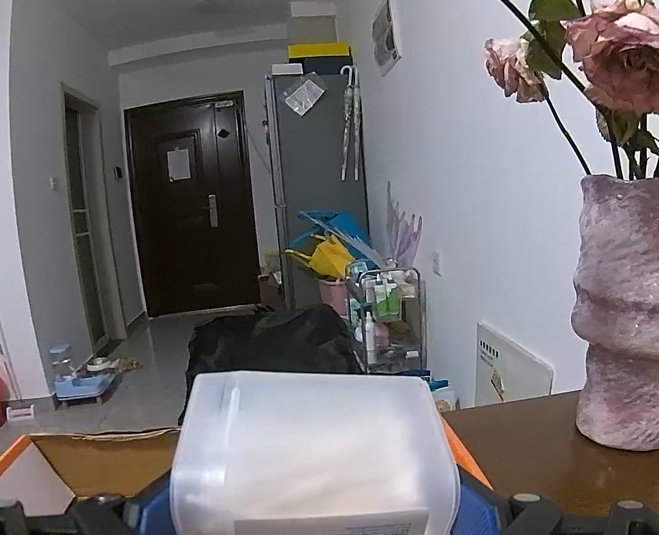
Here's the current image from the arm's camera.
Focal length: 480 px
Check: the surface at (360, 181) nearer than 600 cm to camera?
Yep.
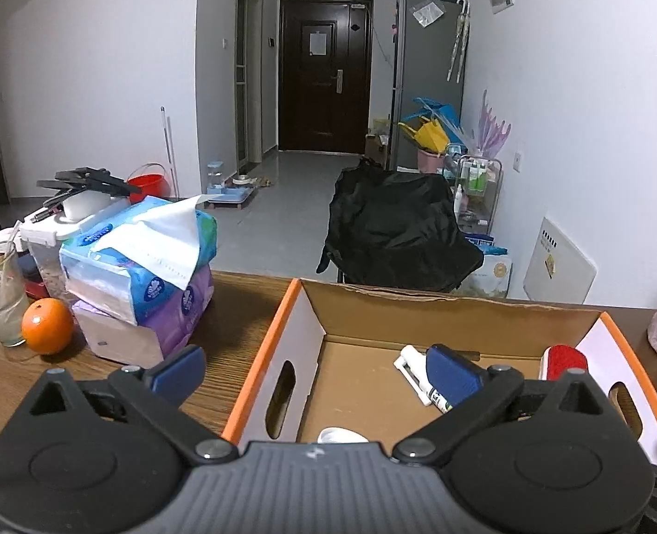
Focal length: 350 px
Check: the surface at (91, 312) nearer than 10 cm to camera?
Nope.
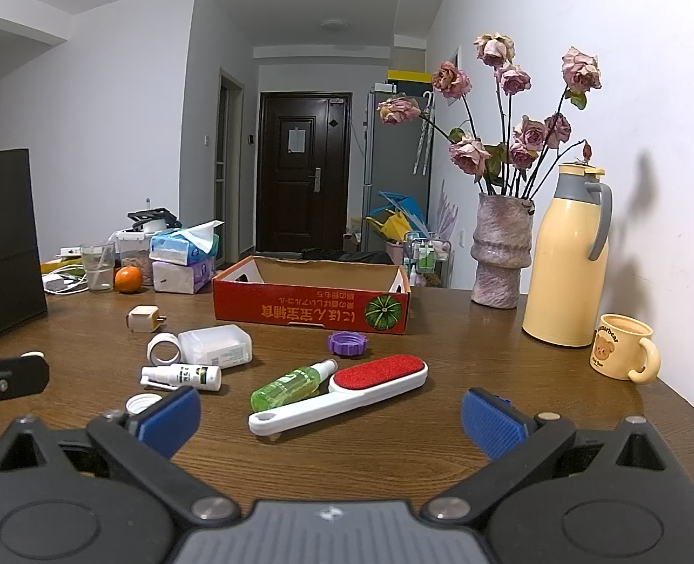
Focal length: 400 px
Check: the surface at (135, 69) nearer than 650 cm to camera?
Yep.
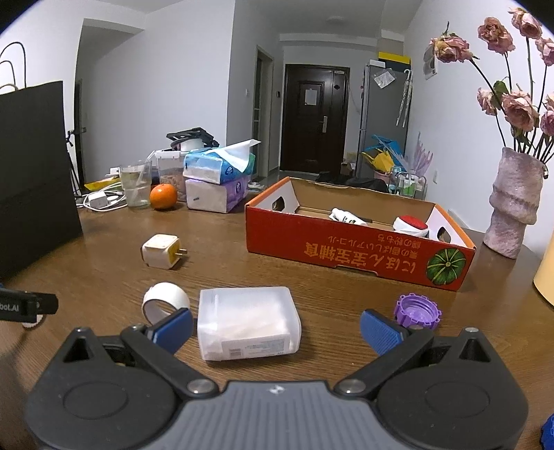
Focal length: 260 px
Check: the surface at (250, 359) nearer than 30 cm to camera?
Yep.
